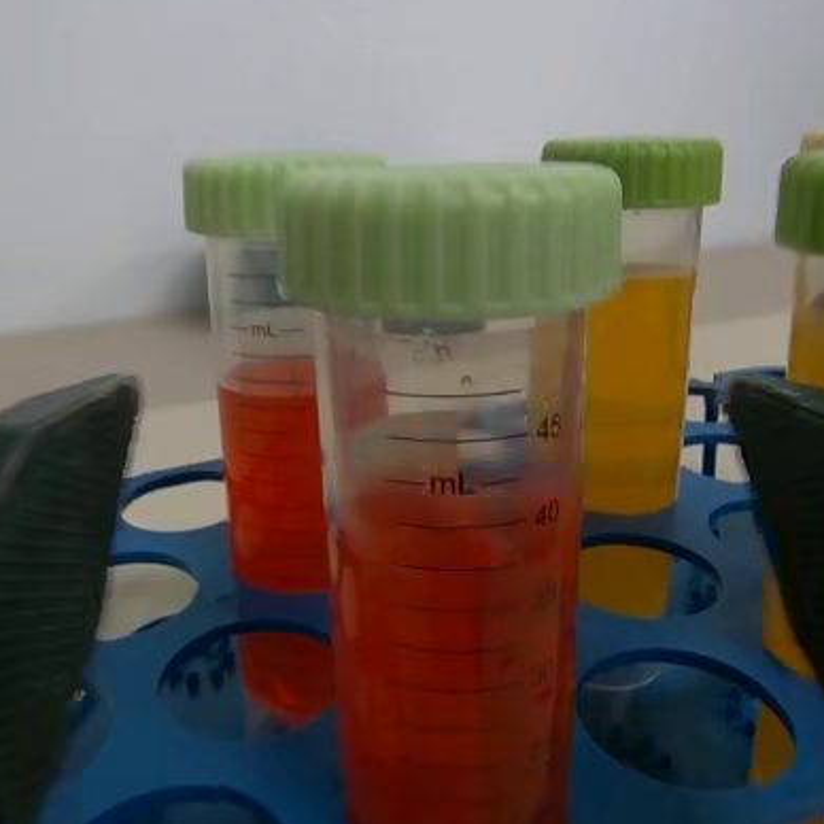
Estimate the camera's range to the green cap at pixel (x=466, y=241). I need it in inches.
Approximately 3.3 in
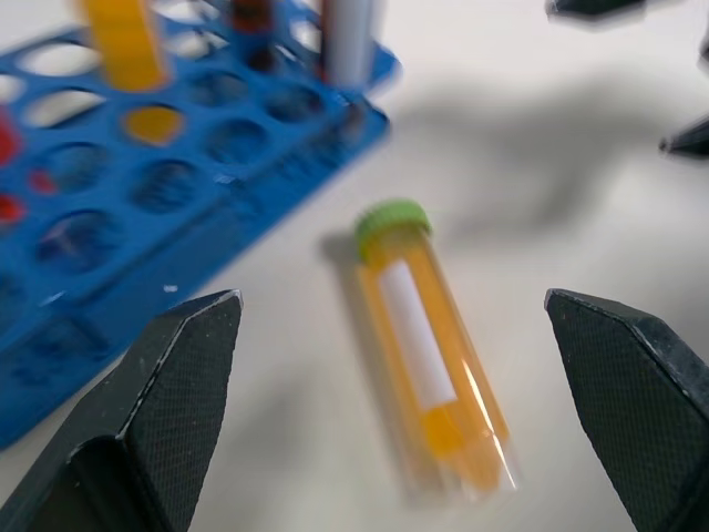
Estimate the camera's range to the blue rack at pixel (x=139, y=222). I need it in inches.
Approximately 6.4 in
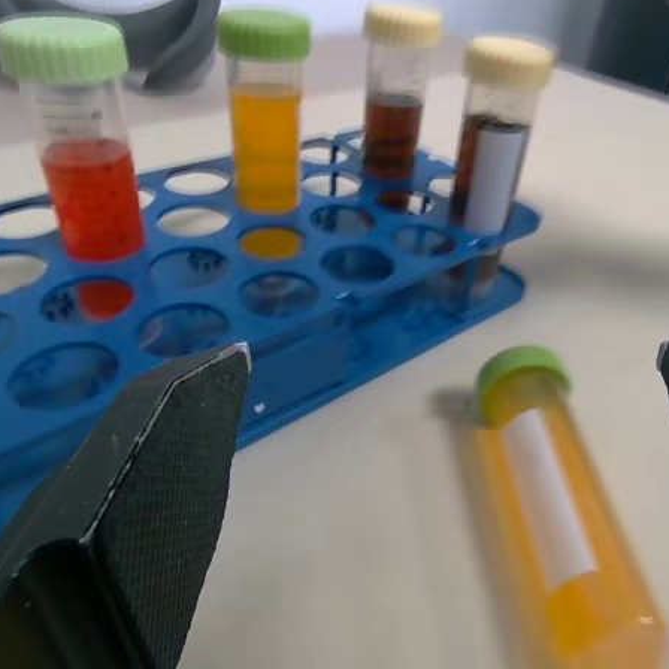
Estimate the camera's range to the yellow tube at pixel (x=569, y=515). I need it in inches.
Approximately 6.9 in
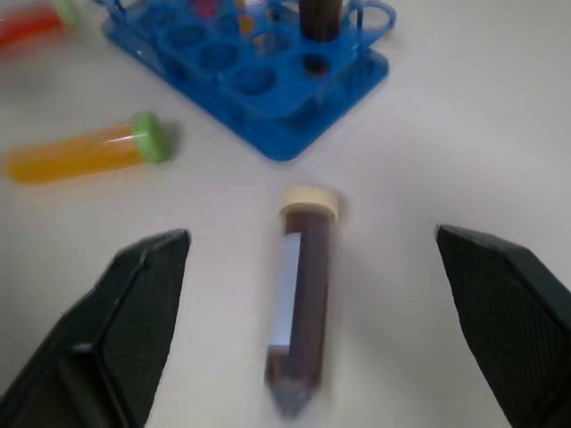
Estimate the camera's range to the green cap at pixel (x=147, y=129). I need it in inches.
Approximately 9.1 in
